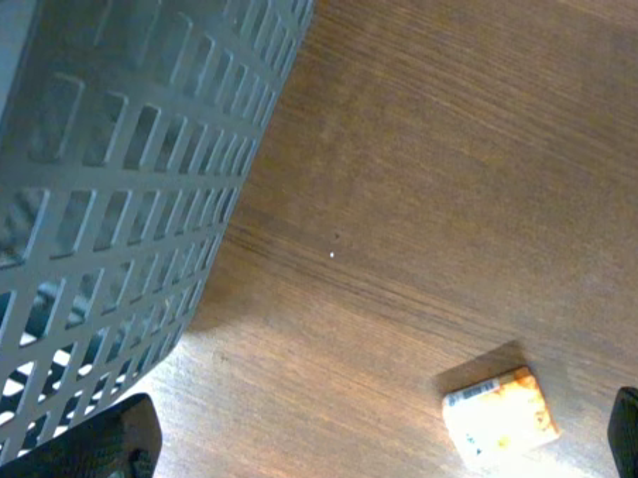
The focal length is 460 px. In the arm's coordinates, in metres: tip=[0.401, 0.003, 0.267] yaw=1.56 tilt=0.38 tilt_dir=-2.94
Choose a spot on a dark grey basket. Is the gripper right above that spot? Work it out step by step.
Dark grey basket: at (76, 212)
Where the gripper would land: (416, 269)
Offset right in the image ≈ -0.117 m
Offset up in the image ≈ 0.042 m
Image right, in the arm's axes = (cos(yaw), sin(yaw)) = (cos(1.56), sin(1.56)) = (0.011, 1.000)
Image up, in the arm's axes = (-sin(yaw), cos(yaw)) = (-1.000, 0.011)
Move = offset right × image right + offset up × image up = -0.117 × (0.011, 1.000) + 0.042 × (-1.000, 0.011) = (-0.043, -0.117) m
New position = tip + move = (0.401, 0.003) + (-0.043, -0.117) = (0.358, -0.114) m
Length of the move = √((-0.043)² + (-0.117)²) = 0.125 m
Lined up (within 0.02 m)? 0.125 ≥ 0.02, so no
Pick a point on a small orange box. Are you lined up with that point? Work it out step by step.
Small orange box: at (501, 415)
Where the gripper would land: (416, 269)
Offset right in the image ≈ 0.068 m
Offset up in the image ≈ -0.108 m
Image right, in the arm's axes = (cos(yaw), sin(yaw)) = (cos(1.56), sin(1.56)) = (0.011, 1.000)
Image up, in the arm's axes = (-sin(yaw), cos(yaw)) = (-1.000, 0.011)
Move = offset right × image right + offset up × image up = 0.068 × (0.011, 1.000) + (-0.108) × (-1.000, 0.011) = (0.109, 0.067) m
New position = tip + move = (0.401, 0.003) + (0.109, 0.067) = (0.510, 0.070) m
Length of the move = √(0.109² + 0.067²) = 0.128 m
Lined up (within 0.02 m)? 0.128 ≥ 0.02, so no
